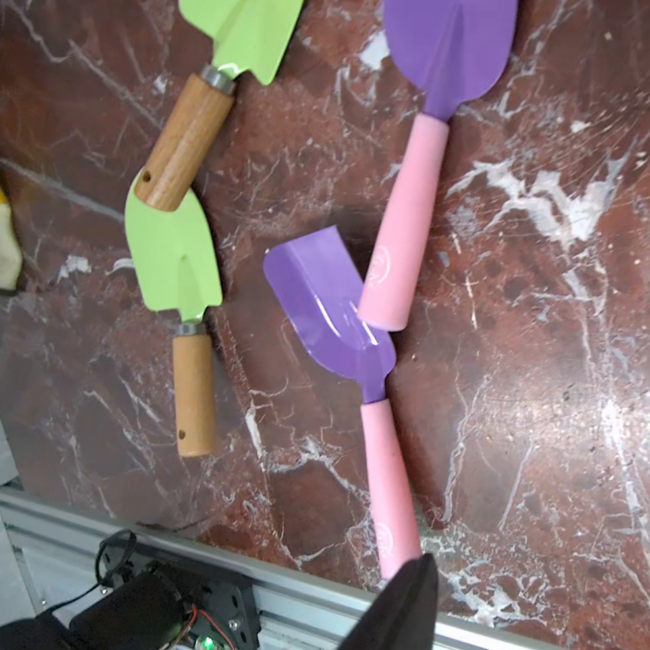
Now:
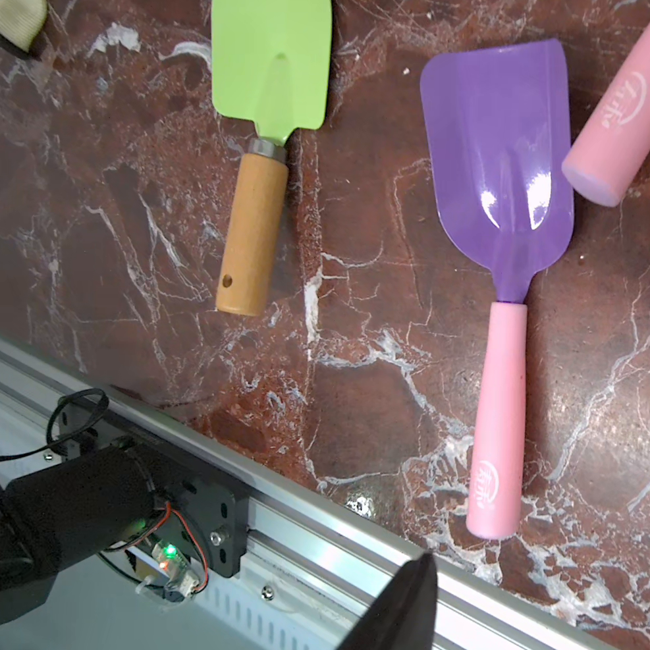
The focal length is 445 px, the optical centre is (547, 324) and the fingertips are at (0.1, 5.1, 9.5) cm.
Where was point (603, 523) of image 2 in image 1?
[487, 544]
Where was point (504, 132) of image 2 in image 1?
[329, 288]
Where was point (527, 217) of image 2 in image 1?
[368, 337]
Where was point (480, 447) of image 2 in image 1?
[376, 512]
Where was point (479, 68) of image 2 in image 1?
[297, 251]
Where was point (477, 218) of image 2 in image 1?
[339, 345]
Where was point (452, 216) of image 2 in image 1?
[318, 350]
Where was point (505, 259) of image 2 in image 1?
[364, 369]
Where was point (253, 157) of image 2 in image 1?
[179, 339]
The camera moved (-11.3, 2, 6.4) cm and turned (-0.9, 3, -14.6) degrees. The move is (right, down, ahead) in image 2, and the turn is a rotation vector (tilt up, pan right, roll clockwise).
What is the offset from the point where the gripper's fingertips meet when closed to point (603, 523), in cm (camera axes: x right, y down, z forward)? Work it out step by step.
Same point in image 1: (487, 544)
Lens distortion: small
With the camera's turn undone = (487, 544) rotated by (0.9, -3, 14.6) degrees = (411, 513)
Shift in x = 411 − 603 = -192 px
Pixels from centre = 411 − 547 = -136 px
Depth = (focal length × move right − pixels from centre × move ahead) ÷ shift = (445 × (-11.3) − (-136) × 6.4) ÷ (-192) = (-5028.5 − (-870.4)) ÷ (-192) = -4158.1 ÷ (-192) = 21.7 cm
Right of the camera ≈ 2.8 cm
Down from the camera ≈ 9.1 cm
Offset = (right, down, depth) − fingertips = (2.8, 9.1, 21.7) − (0.1, 5.1, 9.5) = (2.7, 4.0, 12.2) cm
If I closed now, would that point be between the fingertips? no
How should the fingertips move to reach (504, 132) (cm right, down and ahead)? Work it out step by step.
Same point in image 1: (329, 288)
Lens distortion: small
With the camera's turn undone = (329, 288) rotated by (0.9, -3, 14.6) degrees = (317, 222)
Shift in x = 317 − 504 = -187 px
Pixels from centre = 317 − 547 = -230 px
Depth = (focal length × move right − pixels from centre × move ahead) ÷ shift = (445 × (-11.3) − (-230) × 6.4) ÷ (-187) = (-5028.5 − (-1472)) ÷ (-187) = -3556.5 ÷ (-187) = 19.0 cm
Right of the camera ≈ -1.8 cm
Down from the camera ≈ -7.6 cm
Offset = (right, down, depth) − fingertips = (-1.8, -7.6, 19.0) − (0.1, 5.1, 9.5) = (-1.9, -12.7, 9.5) cm
If I closed now, would that point be between the fingertips? no
